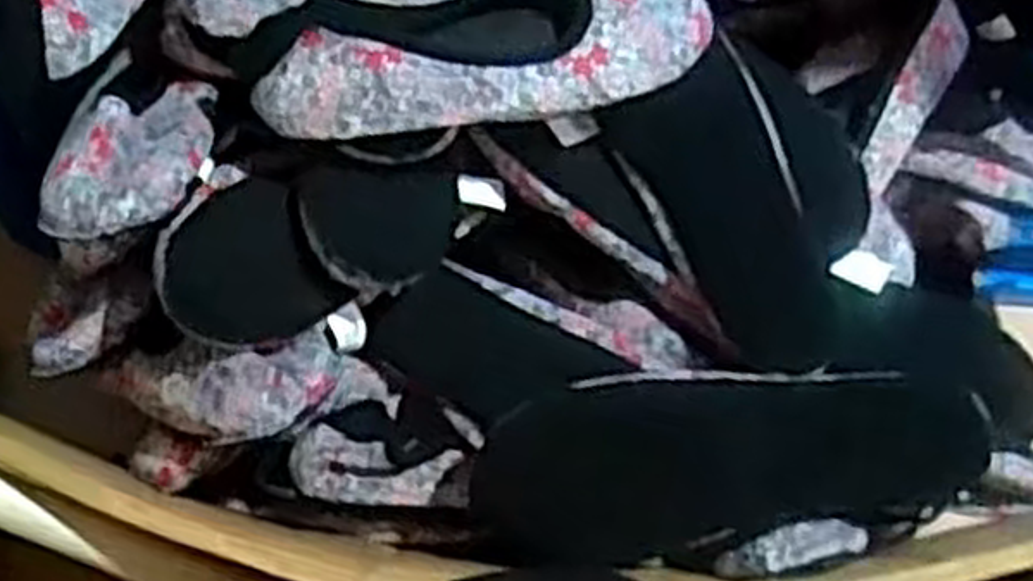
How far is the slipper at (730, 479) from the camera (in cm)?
69.4
